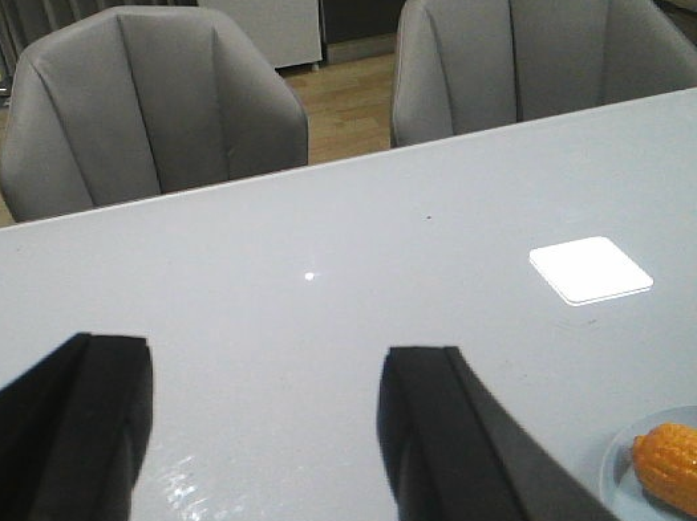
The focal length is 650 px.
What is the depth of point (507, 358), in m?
0.55
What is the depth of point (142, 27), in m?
1.11
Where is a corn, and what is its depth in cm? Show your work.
Location: (665, 451)
Opposite edges: (664, 423), (664, 500)
Size in the image = 500 - 423 = 77 px
Actual size: about 4.7 cm
Depth = focal length * actual size / size in the image = 650 * 4.7 / 77 = 39.7 cm
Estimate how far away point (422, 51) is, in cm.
103.5
